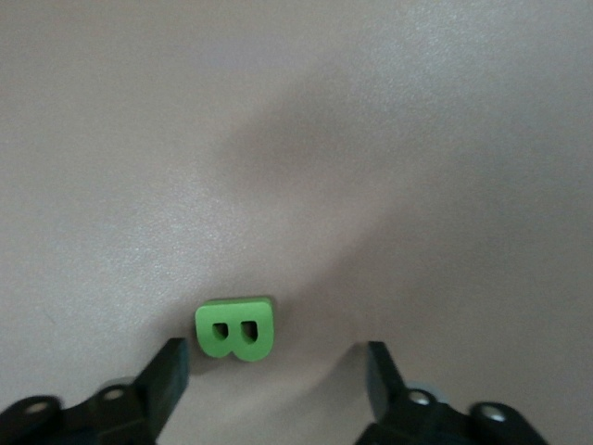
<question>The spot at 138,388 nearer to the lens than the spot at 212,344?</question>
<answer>Yes.</answer>
